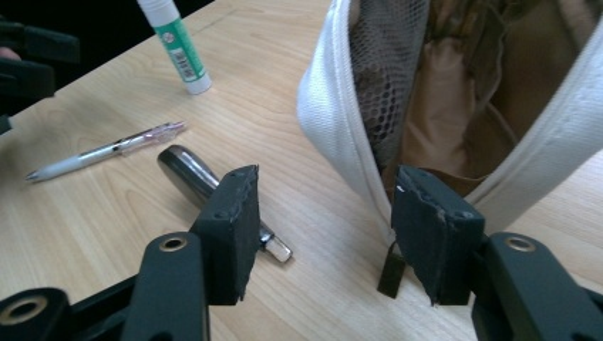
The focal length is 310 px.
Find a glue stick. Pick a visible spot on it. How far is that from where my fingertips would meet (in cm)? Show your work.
Where the fingertips would meet: pixel (325, 188), depth ≈ 11.2 cm
Glue stick: pixel (181, 50), depth ≈ 27.9 cm
Forward = object depth - fingertip depth = 27.9 - 11.2 = 16.7 cm
Right of the fingertips ≈ -11.7 cm
Down from the fingertips ≈ -11.5 cm
Distance = √(forward² + right² + down²) = √(16.7² + (-11.7)² + (-11.5)²) = 23.4 cm
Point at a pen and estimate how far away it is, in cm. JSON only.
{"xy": [159, 134], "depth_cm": 26.8}
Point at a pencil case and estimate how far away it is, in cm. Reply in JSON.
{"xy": [451, 87], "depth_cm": 23.2}
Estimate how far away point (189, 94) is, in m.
0.316
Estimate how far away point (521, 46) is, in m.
0.142
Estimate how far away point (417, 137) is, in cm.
20.8
